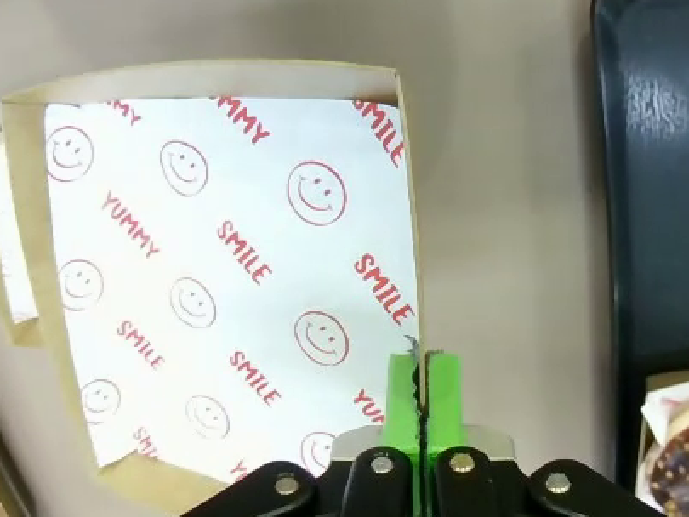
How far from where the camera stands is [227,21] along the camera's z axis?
0.326 metres

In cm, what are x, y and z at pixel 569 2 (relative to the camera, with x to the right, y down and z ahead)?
(11.6, -13.5, 28.9)

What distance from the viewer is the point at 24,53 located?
13.97 inches

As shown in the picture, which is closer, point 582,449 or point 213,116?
point 213,116

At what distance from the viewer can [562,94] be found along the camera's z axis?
30.7cm

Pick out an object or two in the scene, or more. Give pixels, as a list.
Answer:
- paper-lined box [223,296]

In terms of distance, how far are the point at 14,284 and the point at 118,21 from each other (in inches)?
7.97

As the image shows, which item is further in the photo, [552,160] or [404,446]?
[552,160]

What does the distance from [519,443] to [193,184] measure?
0.298m

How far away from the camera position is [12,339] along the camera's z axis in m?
0.406

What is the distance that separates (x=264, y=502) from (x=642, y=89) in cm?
29.1

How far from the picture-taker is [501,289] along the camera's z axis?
0.351m

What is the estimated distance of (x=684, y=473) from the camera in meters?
0.332

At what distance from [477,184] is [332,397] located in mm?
187

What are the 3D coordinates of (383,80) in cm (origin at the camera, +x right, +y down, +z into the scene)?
(0.9, -4.4, 14.8)

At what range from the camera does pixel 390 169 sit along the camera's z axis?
0.156m

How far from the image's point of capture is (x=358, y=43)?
1.042 ft

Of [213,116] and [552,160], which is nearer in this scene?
[213,116]
